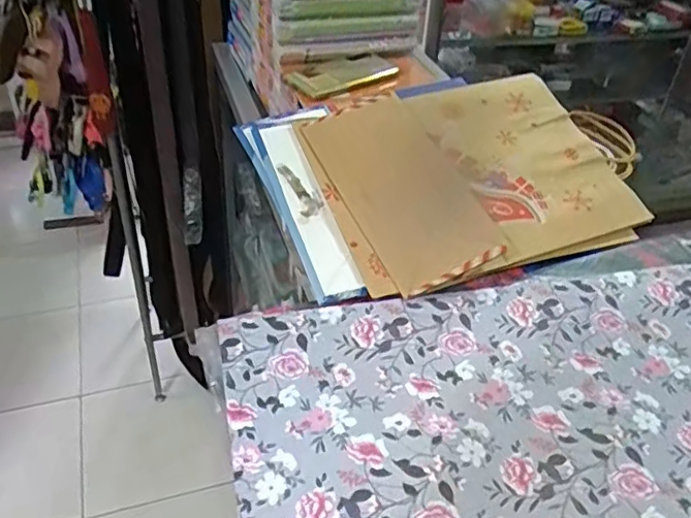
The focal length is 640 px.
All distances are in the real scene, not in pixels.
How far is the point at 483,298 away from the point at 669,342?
6.87 inches

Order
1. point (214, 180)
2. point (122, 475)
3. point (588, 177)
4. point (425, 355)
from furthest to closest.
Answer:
1. point (122, 475)
2. point (214, 180)
3. point (588, 177)
4. point (425, 355)

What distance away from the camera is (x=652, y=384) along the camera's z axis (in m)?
0.554

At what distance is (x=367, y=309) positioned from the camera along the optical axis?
595 millimetres

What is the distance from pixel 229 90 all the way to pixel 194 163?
0.279 m

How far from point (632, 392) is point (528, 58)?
1.819 metres

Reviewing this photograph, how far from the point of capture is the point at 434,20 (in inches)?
68.02

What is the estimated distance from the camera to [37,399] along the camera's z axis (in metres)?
1.776

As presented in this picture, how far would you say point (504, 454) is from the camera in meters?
0.489

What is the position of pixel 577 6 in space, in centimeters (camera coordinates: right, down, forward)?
(70.4, -76.5, 192.4)

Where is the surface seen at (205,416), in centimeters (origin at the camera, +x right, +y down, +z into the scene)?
(-38.3, 42.9, 173.2)

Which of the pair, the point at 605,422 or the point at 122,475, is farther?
the point at 122,475

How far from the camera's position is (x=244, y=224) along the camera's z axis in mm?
1315

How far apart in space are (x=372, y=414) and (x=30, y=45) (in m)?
1.714

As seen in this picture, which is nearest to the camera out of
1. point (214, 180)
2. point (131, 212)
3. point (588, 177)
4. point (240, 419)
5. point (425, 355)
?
point (240, 419)

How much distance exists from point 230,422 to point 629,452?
0.313 m

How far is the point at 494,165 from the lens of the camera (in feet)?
2.375

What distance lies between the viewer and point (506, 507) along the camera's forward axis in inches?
17.89

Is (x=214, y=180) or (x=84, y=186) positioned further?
(x=84, y=186)

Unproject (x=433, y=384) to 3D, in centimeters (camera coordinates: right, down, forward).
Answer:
(7.5, 10.7, 54.1)

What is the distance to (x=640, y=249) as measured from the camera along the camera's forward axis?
27.30 inches

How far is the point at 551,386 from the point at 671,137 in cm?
212.6
